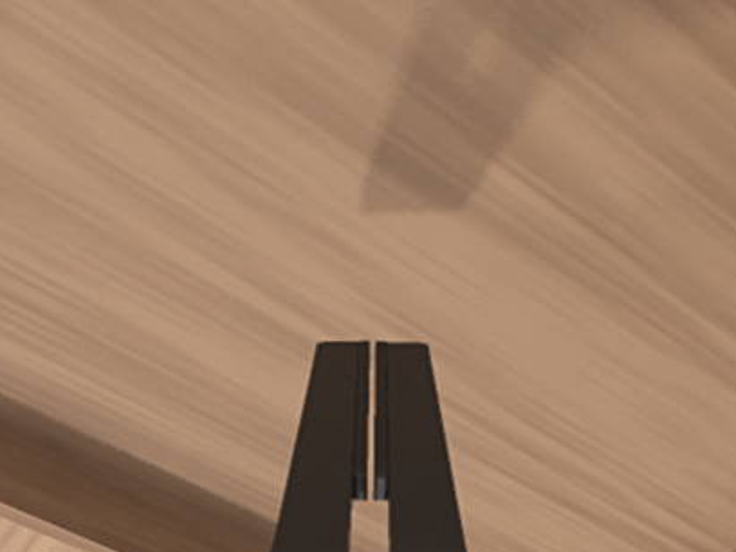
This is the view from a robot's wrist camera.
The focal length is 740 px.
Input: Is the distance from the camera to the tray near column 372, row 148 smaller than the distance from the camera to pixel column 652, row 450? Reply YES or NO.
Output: YES
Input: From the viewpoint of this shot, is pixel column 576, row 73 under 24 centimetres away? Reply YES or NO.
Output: YES
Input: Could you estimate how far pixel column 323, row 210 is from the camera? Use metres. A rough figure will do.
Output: Measured from the camera, pixel column 323, row 210 is 0.14 metres away.
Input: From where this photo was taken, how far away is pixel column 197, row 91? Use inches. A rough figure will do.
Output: Seen from the camera, pixel column 197, row 91 lies at a depth of 5 inches.
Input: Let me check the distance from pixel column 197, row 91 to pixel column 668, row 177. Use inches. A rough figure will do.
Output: The real-world distance between pixel column 197, row 91 and pixel column 668, row 177 is approximately 3 inches.
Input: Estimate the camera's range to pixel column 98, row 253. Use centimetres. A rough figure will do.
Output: Pixel column 98, row 253 appears at a camera distance of 14 centimetres.
